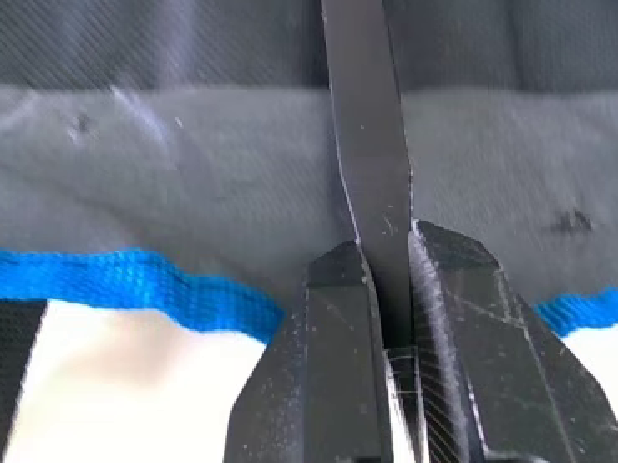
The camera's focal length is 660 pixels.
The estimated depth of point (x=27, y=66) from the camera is 11.7cm.
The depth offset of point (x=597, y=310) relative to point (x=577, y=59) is -2.1cm.
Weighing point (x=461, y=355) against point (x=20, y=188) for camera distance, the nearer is point (x=461, y=355).
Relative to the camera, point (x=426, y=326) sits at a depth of 7.6cm.
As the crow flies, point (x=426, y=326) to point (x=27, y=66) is 8.6cm.
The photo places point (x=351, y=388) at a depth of 6.2cm.
